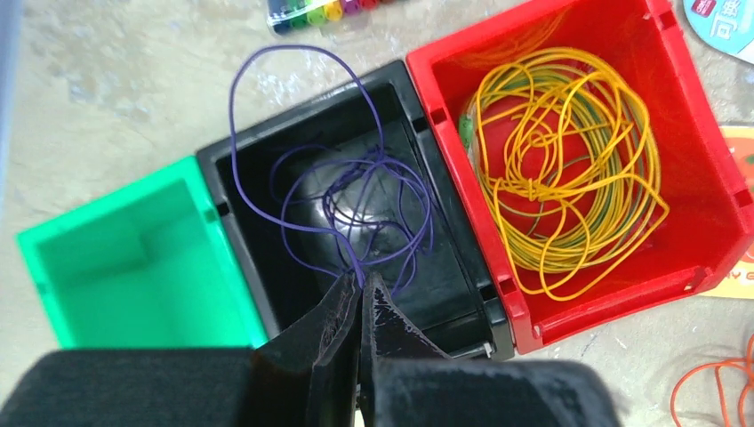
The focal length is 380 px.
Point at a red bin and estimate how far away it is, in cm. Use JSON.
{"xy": [627, 30], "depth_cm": 18.9}
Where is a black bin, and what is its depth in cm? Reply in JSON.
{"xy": [448, 302], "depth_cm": 26.4}
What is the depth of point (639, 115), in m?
0.197
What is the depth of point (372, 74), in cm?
19.0
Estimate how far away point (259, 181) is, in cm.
23.5
